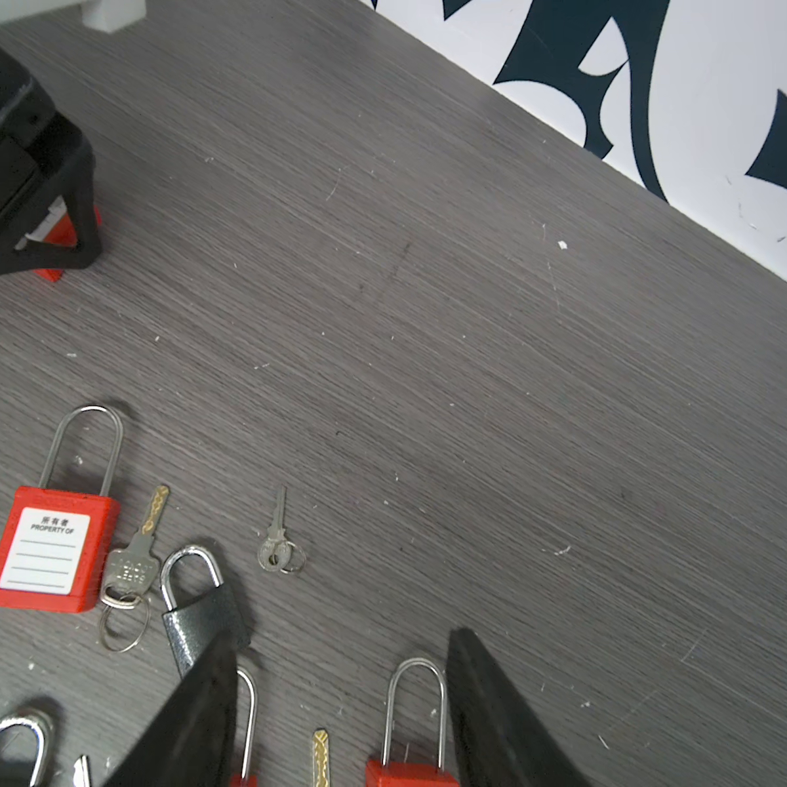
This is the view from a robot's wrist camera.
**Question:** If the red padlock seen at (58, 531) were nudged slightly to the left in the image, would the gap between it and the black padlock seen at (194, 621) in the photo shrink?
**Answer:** no

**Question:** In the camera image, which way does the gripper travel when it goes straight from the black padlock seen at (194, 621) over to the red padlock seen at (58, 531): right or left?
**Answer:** left

